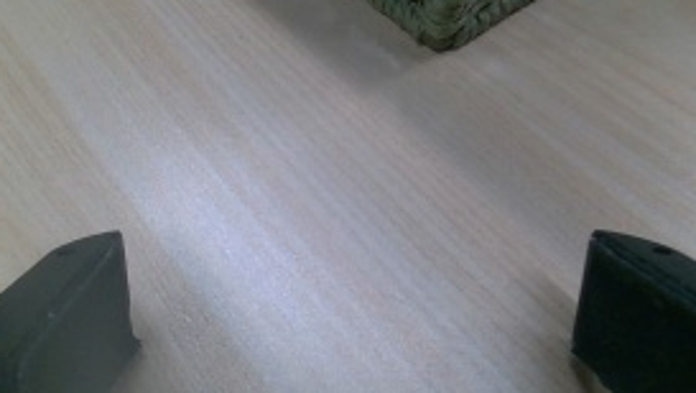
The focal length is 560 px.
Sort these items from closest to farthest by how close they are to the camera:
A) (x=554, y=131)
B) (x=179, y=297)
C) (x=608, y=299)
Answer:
(x=608, y=299) < (x=179, y=297) < (x=554, y=131)

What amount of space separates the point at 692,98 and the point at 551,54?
0.106 feet

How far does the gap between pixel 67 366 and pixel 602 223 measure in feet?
0.332

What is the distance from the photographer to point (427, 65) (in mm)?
137

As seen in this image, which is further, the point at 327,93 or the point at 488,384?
the point at 327,93

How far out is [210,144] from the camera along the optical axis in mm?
122

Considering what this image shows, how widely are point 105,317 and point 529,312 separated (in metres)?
0.074

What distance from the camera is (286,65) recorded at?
13.5cm

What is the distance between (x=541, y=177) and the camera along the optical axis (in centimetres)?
12.1

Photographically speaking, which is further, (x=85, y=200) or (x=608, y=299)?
(x=85, y=200)

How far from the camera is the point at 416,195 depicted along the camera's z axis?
0.118m

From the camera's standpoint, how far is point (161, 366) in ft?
0.314

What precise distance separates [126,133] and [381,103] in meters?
0.058

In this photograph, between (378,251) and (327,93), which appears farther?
(327,93)

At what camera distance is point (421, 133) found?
0.413 feet

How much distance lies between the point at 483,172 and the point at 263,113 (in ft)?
0.165

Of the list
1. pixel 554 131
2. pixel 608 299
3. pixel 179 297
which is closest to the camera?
pixel 608 299

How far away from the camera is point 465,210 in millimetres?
116

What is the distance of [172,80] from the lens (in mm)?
131

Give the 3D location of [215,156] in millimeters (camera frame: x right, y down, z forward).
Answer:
(-29, -9, 120)

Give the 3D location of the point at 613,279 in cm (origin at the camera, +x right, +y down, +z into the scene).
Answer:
(3.6, 1.1, 7.8)

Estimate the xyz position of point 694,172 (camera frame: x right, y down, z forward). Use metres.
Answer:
(0.073, -0.005, 0.124)

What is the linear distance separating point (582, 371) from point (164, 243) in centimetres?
8.2
